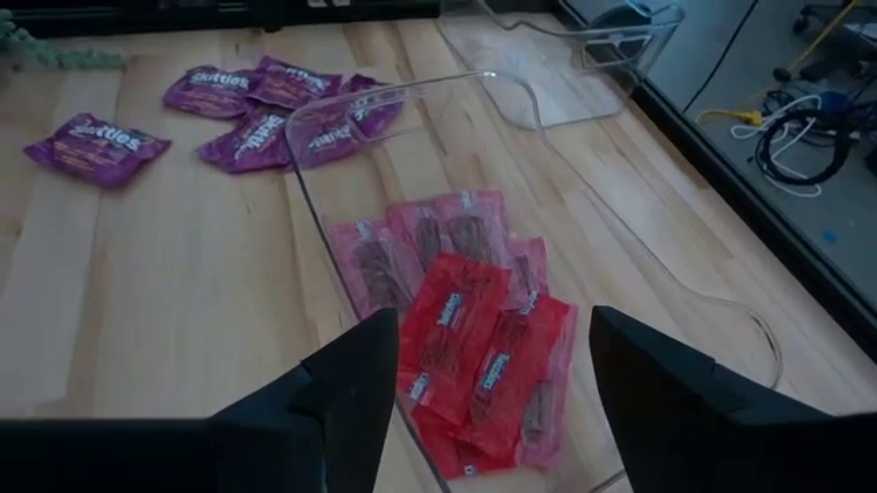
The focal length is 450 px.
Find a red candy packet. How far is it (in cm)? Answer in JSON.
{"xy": [446, 330], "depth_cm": 28.2}
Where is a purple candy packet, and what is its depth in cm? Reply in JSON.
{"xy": [251, 149], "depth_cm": 38.3}
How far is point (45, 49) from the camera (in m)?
0.425
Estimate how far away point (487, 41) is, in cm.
54.5
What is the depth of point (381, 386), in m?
0.089
